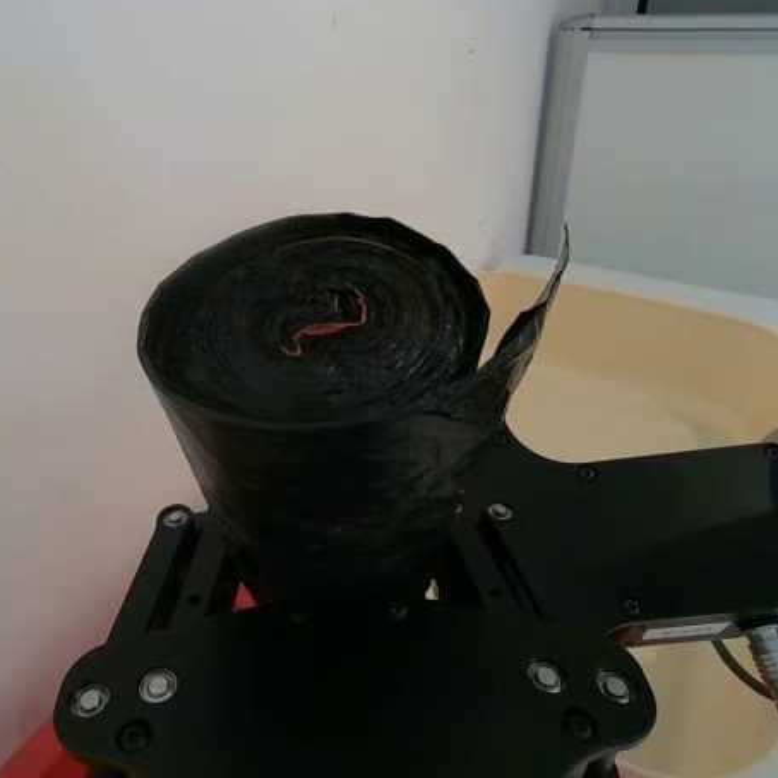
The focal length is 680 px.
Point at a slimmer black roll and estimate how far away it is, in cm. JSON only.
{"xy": [311, 348], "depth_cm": 11.0}
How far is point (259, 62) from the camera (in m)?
0.33
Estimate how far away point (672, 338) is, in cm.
50.2
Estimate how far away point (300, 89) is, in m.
0.37
